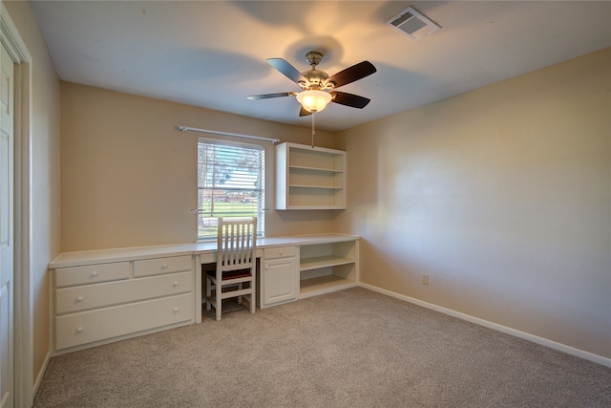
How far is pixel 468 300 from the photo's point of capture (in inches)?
121

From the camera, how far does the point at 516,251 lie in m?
2.71

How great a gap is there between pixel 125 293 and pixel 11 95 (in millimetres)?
1749

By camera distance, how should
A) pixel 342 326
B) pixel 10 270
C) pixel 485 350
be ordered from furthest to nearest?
1. pixel 342 326
2. pixel 485 350
3. pixel 10 270

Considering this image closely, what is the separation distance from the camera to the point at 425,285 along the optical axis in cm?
348

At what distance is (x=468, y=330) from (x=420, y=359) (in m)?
0.87

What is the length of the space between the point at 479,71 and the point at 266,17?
197 cm

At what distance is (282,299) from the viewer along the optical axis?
11.6 feet

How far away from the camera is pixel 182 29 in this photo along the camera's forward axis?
198 cm

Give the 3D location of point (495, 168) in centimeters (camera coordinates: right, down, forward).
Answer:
(188, -35, 286)

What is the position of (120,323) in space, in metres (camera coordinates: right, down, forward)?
(-1.66, 1.08, 2.59)

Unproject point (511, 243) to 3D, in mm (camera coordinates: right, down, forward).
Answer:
(1960, 373, 2742)

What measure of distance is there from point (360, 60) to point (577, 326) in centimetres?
282

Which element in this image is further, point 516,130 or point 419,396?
point 516,130

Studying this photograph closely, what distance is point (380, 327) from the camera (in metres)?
2.90

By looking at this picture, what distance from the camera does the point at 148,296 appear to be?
8.96 ft

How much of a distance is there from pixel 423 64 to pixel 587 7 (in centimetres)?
101

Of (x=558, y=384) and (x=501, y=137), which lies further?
(x=501, y=137)

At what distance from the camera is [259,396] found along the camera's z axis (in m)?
1.87

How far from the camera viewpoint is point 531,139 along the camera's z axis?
8.59 feet

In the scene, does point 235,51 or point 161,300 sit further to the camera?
point 161,300

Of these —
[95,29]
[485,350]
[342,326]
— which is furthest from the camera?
[342,326]

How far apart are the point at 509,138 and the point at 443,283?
5.48 feet
